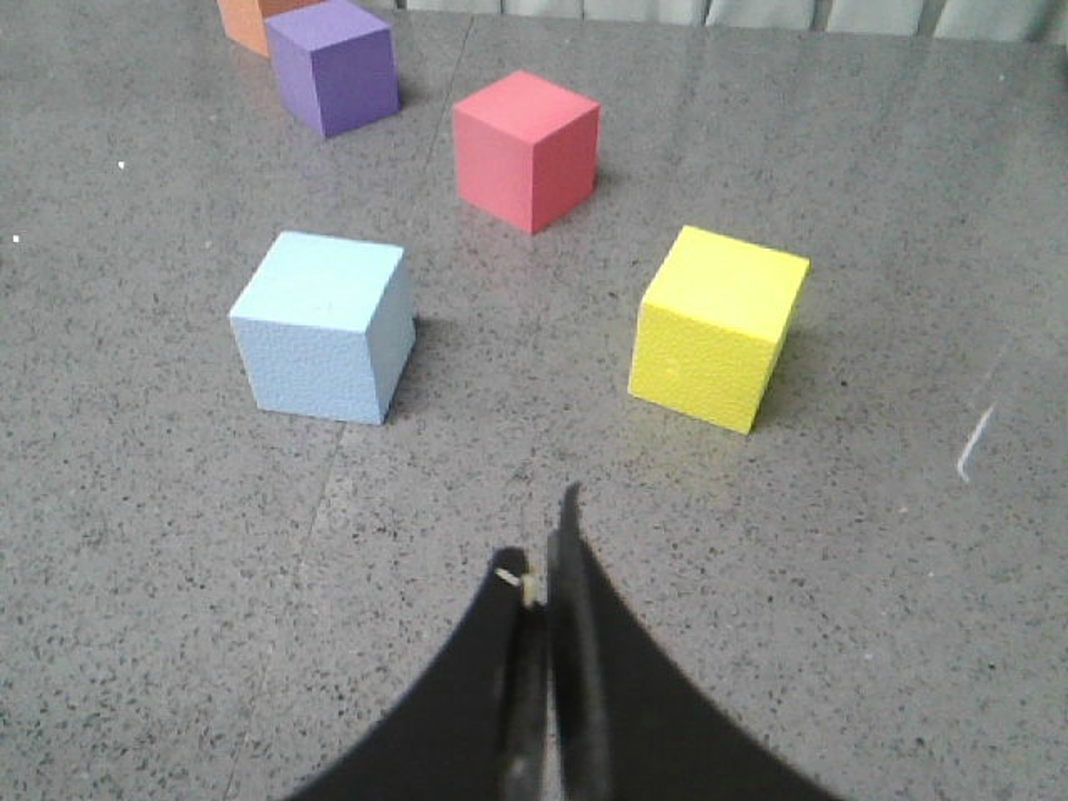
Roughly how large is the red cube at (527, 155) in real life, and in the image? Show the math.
Actual size ≈ 9.7 cm
Opposite edges: (527, 72), (527, 232)
Apparent size = 232 − 72 = 160 px
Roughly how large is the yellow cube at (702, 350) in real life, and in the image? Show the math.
Actual size ≈ 8.5 cm
Opposite edges: (680, 413), (741, 240)
Apparent size = √((741 − 680)² + (413 − 240)²) = 183 px
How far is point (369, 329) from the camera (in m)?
0.34
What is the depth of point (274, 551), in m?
0.33
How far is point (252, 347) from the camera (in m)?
0.36
